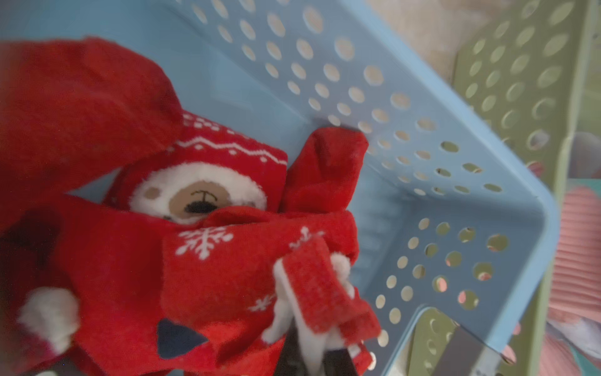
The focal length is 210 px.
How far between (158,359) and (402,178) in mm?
154

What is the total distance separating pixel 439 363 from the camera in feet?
0.324

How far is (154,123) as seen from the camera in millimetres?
84

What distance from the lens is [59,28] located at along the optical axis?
114 millimetres

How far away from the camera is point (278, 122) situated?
14.1cm

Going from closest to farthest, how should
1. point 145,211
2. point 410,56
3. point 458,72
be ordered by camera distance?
point 410,56 < point 145,211 < point 458,72

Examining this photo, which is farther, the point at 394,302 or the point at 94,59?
the point at 394,302

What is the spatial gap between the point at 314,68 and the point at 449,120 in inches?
2.38

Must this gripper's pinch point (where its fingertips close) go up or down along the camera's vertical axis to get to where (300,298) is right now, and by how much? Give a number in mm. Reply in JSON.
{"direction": "up", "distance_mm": 20}

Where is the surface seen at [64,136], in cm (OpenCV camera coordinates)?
(-7.7, -1.9, 6.7)

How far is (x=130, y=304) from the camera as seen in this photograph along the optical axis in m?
0.085

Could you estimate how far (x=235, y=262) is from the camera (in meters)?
0.079

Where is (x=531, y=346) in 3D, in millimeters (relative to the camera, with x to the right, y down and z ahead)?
(103, 63, 96)

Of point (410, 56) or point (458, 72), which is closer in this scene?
point (410, 56)

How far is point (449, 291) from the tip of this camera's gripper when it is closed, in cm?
7.6

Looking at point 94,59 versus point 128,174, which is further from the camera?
point 128,174

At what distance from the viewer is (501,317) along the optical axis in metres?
0.088

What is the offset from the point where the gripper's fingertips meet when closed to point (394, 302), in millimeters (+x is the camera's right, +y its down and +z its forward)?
(55, 12, 40)

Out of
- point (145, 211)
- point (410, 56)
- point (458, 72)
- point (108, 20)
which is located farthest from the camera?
point (458, 72)

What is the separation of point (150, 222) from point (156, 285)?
25 mm

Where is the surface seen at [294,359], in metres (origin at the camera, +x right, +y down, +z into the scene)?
(-0.004, 0.046, 0.065)

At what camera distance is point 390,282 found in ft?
0.482

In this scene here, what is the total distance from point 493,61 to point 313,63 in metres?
0.130

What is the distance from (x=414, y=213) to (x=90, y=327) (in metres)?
0.189

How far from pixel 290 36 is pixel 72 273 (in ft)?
0.424

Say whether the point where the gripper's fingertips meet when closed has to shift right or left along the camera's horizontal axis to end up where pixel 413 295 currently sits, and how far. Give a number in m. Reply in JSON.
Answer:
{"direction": "right", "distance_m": 0.063}

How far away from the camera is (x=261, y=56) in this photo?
0.111m
